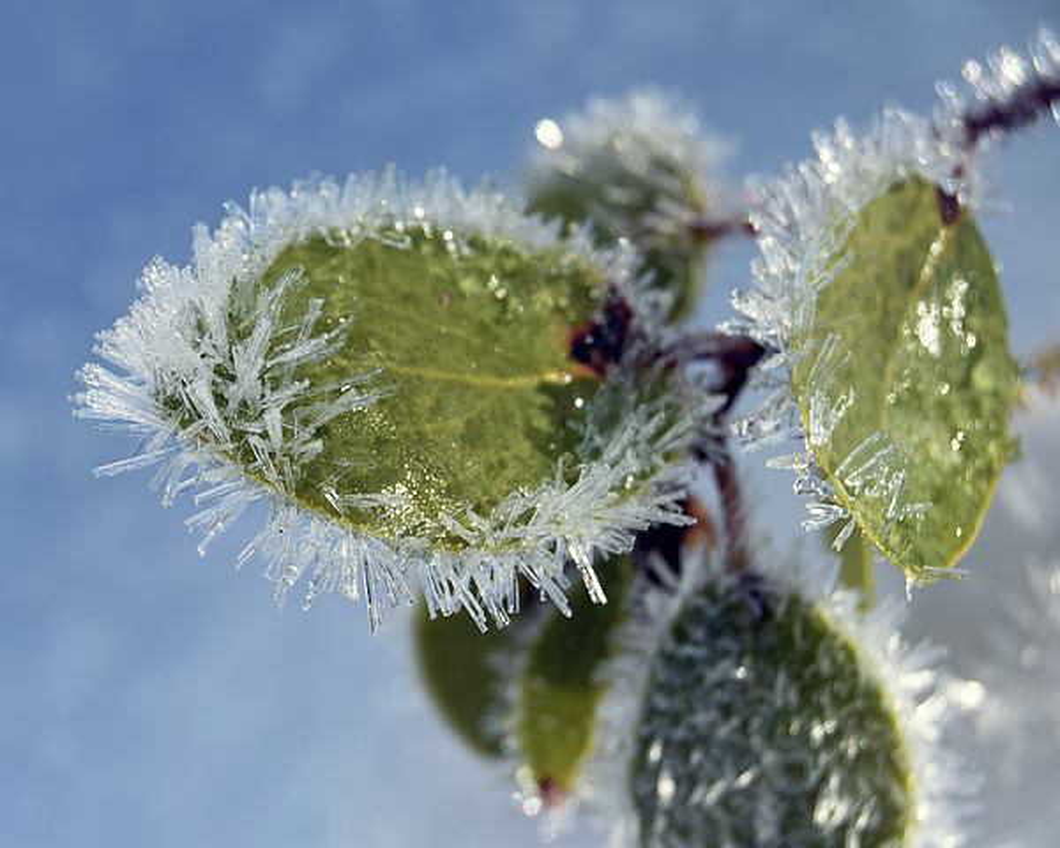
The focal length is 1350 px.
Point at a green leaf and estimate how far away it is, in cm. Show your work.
Position in the image: (912, 378)
Endpoints: (908, 181), (919, 580)
Size in the image = √((919 - 908)² + (580 - 181)²) = 399 px
Physical size ≈ 2.5 cm
Distance from the camera = focal length · physical size / size in the image = 1350 · 2.5 / 399 = 8.5 cm
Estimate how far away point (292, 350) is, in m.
0.077
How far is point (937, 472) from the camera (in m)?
0.084
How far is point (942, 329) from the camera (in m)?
0.088
